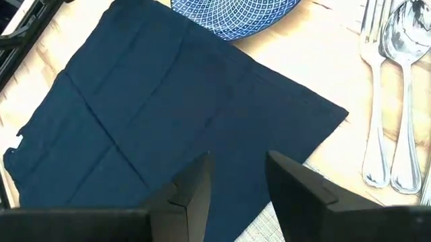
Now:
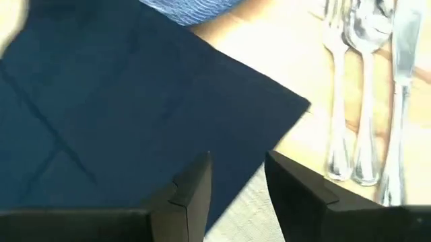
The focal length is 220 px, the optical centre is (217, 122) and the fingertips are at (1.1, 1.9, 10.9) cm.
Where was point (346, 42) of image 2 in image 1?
[383, 54]
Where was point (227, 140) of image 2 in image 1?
[266, 145]
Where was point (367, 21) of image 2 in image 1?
[406, 35]
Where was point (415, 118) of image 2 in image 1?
out of view
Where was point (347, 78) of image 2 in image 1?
[385, 88]
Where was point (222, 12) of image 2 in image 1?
[262, 27]
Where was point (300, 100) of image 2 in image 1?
[338, 110]
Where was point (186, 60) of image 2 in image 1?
[228, 70]
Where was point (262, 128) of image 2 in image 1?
[300, 136]
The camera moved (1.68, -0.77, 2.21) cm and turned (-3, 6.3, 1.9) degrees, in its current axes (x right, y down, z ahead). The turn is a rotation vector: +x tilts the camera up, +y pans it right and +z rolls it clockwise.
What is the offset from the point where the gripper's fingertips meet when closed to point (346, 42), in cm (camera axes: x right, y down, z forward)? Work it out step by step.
Same point in image 1: (383, 54)
Lens distortion: small
Without the rotation = (383, 54) rotated by (3, -6.3, -1.9) degrees = (348, 42)
Disparity in x = 348 − 346 = 2 px, too small to triangulate
Estimated depth ≈ 20.7 cm
Right of the camera ≈ 12.3 cm
Down from the camera ≈ -7.6 cm
From the fingertips = (right, down, depth) − fingertips = (12.3, -7.6, 20.7) − (1.1, 1.9, 10.9) = (11.2, -9.5, 9.8) cm
Between the fingers? no
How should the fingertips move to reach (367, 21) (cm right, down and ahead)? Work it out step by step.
Same point in image 1: (406, 35)
Lens distortion: small
Without the rotation = (406, 35) rotated by (3, -6.3, -1.9) degrees = (368, 24)
Disparity in y = 24 − 21 = 3 px, too small to triangulate
Estimated depth ≈ 20.2 cm
Right of the camera ≈ 14.0 cm
Down from the camera ≈ -9.4 cm
From the fingertips = (right, down, depth) − fingertips = (14.0, -9.4, 20.2) − (1.1, 1.9, 10.9) = (12.9, -11.3, 9.3) cm
Between the fingers? no
